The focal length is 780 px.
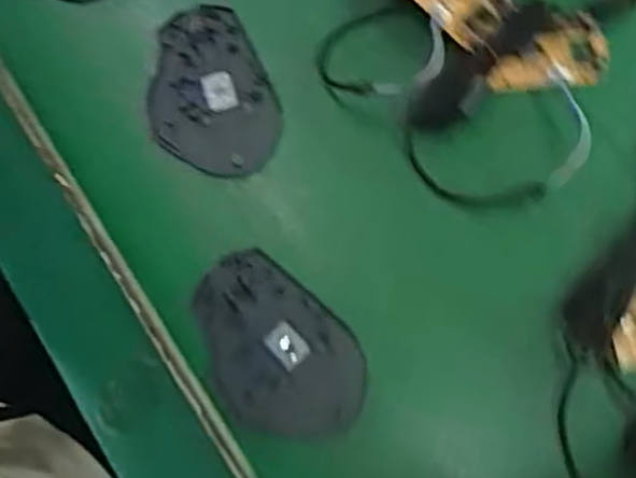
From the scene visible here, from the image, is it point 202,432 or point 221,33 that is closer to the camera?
point 202,432

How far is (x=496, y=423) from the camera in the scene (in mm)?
491

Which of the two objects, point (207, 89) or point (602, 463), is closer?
point (602, 463)

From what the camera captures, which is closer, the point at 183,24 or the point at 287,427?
the point at 287,427

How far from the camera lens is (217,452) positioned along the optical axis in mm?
434

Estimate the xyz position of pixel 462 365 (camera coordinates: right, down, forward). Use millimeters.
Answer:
(93, 81, 508)

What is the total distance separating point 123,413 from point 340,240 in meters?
0.182

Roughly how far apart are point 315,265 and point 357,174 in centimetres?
6.8

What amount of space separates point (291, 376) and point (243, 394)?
2.8cm

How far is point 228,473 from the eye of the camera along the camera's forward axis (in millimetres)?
430

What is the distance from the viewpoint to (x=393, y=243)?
0.530 metres

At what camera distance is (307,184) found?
541 mm

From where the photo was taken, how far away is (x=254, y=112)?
1.563ft

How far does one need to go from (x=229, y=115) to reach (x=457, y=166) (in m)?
0.147

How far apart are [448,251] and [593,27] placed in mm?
170

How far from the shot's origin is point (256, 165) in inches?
18.66

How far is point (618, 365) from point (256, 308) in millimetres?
204

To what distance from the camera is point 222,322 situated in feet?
1.473

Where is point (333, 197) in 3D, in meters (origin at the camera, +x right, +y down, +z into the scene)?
(0.011, -0.029, 0.539)

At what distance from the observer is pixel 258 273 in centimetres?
45.4

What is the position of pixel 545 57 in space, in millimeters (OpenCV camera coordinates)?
(138, -111, 464)
